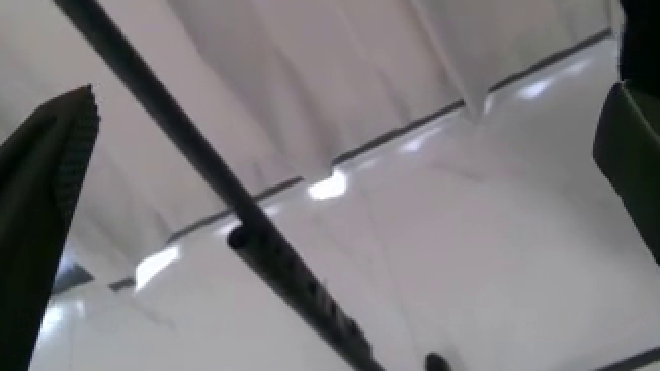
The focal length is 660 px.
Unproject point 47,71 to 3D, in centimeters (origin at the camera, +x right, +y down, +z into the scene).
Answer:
(-55.7, -22.2, 123.9)

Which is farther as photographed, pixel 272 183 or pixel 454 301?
pixel 272 183

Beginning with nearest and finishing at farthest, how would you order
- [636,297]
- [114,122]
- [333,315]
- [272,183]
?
[333,315] < [636,297] < [114,122] < [272,183]

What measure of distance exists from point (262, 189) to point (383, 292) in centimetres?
40.6

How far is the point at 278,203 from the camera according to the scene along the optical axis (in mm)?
1556

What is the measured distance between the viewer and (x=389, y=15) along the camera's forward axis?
1331 mm

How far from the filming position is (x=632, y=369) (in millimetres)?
1075

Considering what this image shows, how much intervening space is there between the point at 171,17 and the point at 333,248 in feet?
1.959

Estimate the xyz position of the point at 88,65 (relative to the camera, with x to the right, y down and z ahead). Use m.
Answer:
(-0.476, -0.234, 1.241)

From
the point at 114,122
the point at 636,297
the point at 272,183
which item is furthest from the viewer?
the point at 272,183

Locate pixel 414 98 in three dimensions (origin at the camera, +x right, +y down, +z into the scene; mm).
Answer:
(192, -200, 1495)

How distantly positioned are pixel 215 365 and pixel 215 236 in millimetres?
324

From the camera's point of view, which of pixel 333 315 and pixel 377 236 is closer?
pixel 333 315

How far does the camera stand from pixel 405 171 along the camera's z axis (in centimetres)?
147.5

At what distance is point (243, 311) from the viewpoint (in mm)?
1425

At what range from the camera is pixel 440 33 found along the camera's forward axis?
132.3cm

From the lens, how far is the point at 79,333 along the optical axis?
1562mm

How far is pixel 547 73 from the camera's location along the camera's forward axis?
1473 mm

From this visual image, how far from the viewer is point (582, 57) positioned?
1.462 meters

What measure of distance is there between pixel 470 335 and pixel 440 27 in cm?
60.0

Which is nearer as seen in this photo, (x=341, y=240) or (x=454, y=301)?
(x=454, y=301)

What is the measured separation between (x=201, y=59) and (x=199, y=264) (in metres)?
0.527

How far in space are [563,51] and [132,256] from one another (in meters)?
1.114
